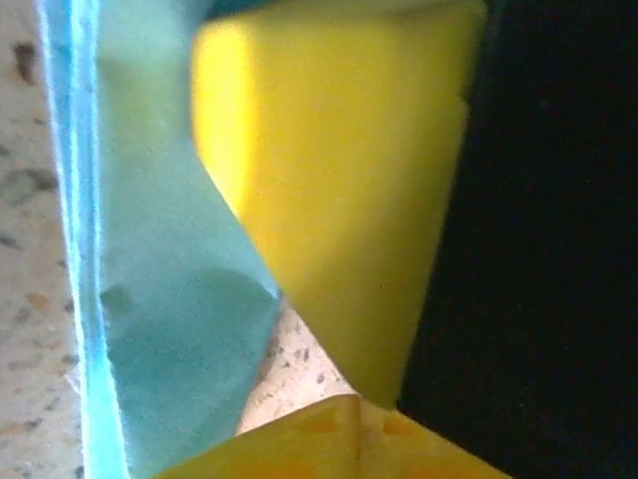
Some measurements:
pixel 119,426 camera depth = 79 mm
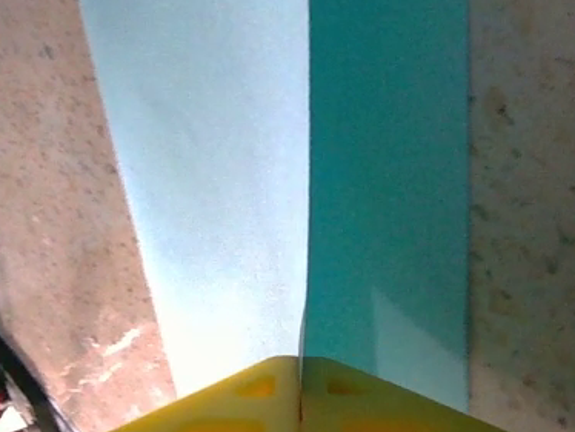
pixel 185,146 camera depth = 135 mm
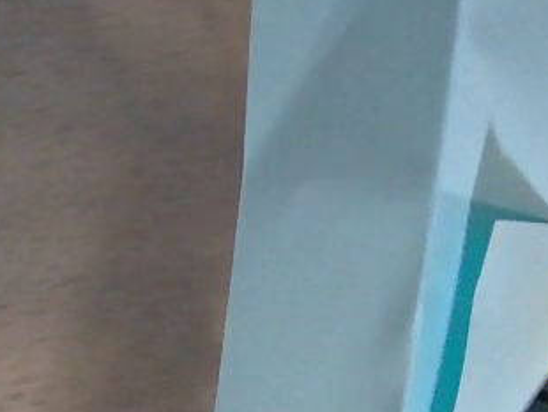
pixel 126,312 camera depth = 319 mm
